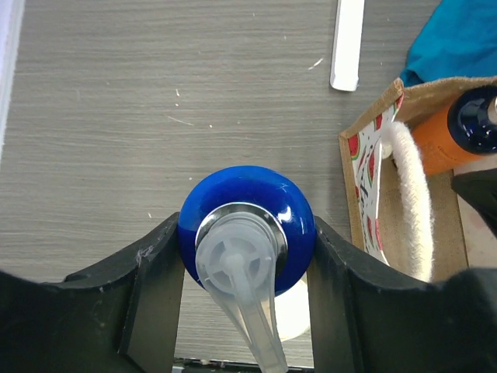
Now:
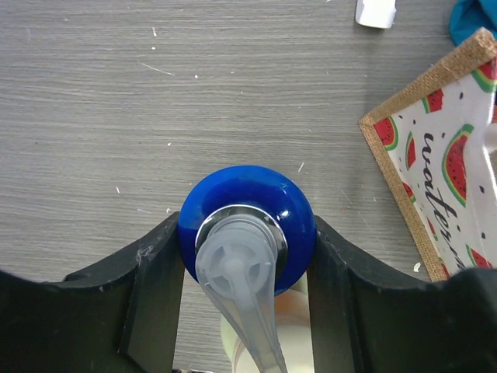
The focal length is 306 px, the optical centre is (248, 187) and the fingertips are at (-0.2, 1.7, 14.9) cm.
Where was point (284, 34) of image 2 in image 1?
[277, 94]
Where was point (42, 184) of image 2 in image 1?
[87, 212]
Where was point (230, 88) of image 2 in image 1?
[237, 135]
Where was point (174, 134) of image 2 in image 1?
[194, 171]
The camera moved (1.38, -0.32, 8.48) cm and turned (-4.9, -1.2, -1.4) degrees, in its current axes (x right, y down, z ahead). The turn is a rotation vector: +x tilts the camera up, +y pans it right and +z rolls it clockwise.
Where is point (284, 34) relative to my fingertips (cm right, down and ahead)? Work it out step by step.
Match in image 1: (277, 94)
Lens distortion: small
With the camera's turn undone = (277, 94) rotated by (4.9, 1.2, 1.4) degrees = (287, 65)
Shift in y = 65 - 34 = 31 px
Pixels from centre = 65 - 187 = -122 px
Depth = (focal length * move down - pixels from centre * move ahead) / shift = (306 * (-0.32) - (-122) * 8.48) / 31 = (-97.92 - (-1034.56)) / 31 = 936.64 / 31 = 30.2 cm
Right of the camera ≈ 3.5 cm
Down from the camera ≈ -15.3 cm
Offset = (right, down, depth) - fingertips = (3.5, -15.3, 30.2) - (-0.2, 1.7, 14.9) = (3.7, -17.0, 15.3) cm
Between the fingers? no
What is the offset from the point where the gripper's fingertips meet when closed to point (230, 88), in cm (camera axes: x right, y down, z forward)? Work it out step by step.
Match in image 1: (237, 135)
Lens distortion: small
With the camera's turn undone = (237, 135) rotated by (4.9, 1.2, 1.4) degrees = (245, 107)
Shift in y = 107 - 88 = 19 px
Pixels from centre = 107 - 187 = -80 px
Depth = (focal length * move down - pixels from centre * move ahead) / shift = (306 * (-0.32) - (-80) * 8.48) / 19 = (-97.92 - (-678.4)) / 19 = 580.48 / 19 = 30.6 cm
Right of the camera = (x - centre x) * depth / focal length = (230 - 248) * 30.6 / 306 = -1.8 cm
Down from the camera = (y - centre y) * depth / focal length = (88 - 187) * 30.6 / 306 = -9.9 cm
Offset = (right, down, depth) - fingertips = (-1.8, -9.9, 30.6) - (-0.2, 1.7, 14.9) = (-1.6, -11.6, 15.7) cm
Between the fingers? no
